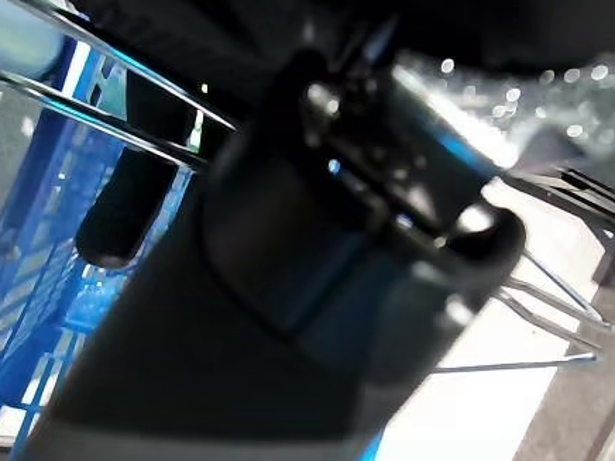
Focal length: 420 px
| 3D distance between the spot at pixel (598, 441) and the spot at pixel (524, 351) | 19.6 cm. |
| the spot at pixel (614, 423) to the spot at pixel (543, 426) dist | 14.1 cm. |
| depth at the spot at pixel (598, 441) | 73.3 cm. |
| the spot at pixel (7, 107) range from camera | 46.8 cm. |
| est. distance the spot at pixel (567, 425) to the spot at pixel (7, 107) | 101.8 cm. |
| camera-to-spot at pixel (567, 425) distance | 79.0 cm. |
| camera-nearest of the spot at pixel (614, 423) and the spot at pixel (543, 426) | The spot at pixel (614, 423). |
